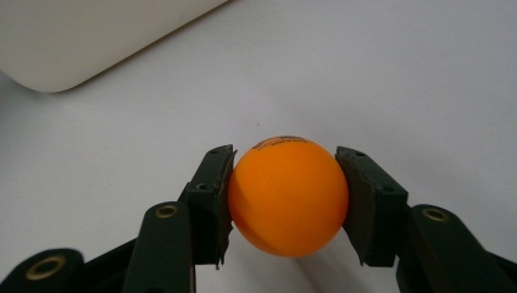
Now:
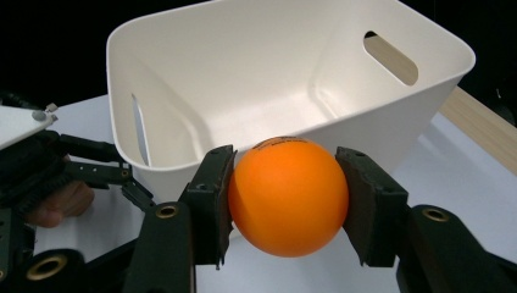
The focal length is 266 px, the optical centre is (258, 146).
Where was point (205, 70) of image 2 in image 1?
out of view
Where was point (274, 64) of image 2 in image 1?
out of view
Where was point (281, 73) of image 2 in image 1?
out of view
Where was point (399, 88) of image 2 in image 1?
out of view
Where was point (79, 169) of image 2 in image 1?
out of view
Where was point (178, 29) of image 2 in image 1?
out of view
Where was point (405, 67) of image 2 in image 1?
out of view
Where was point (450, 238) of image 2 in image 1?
on the gripper
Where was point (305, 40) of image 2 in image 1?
out of view
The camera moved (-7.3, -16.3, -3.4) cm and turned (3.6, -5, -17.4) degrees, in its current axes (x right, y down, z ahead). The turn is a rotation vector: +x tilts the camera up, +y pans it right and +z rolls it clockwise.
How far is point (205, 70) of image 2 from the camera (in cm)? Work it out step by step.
Same point in image 1: out of view, so can't triangulate
Depth ~ 30.7 cm
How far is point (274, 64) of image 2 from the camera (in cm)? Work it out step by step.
Same point in image 1: out of view, so can't triangulate
Depth ~ 33.8 cm
